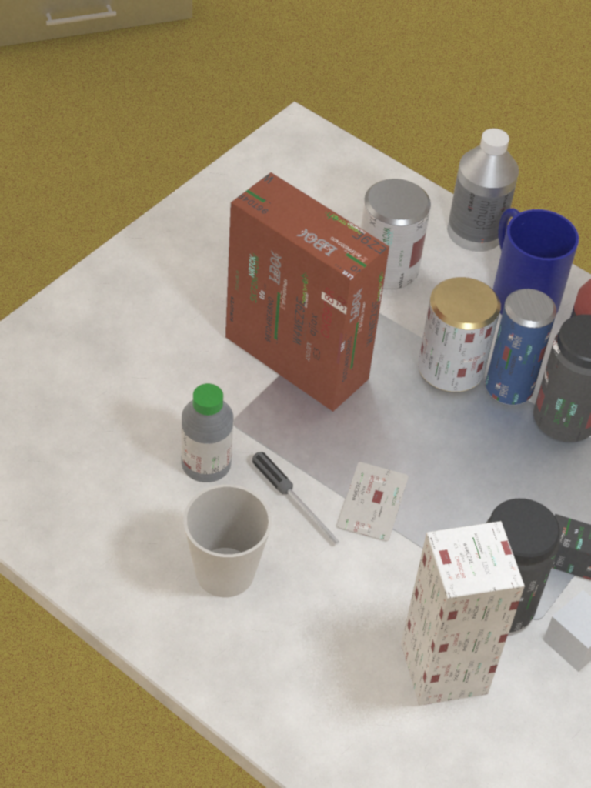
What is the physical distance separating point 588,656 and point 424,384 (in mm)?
365

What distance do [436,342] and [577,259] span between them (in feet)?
5.175

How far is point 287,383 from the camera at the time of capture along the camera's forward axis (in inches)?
63.87

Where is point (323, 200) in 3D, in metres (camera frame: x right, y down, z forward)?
(0.034, -0.233, 1.810)

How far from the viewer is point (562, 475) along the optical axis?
1.567 metres

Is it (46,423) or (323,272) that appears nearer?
(323,272)

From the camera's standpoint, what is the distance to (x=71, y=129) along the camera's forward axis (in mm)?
3236

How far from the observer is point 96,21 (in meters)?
3.415

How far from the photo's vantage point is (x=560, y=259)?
5.329ft

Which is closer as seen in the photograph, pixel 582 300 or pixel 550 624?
pixel 550 624

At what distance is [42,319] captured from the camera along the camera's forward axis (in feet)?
5.452

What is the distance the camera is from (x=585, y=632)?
4.592ft

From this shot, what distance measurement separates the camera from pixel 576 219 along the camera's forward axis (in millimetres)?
3156

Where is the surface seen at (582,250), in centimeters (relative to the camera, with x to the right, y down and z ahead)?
(59.2, -29.6, 309.9)

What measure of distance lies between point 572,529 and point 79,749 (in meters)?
1.133

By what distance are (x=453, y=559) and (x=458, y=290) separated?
39.6 centimetres

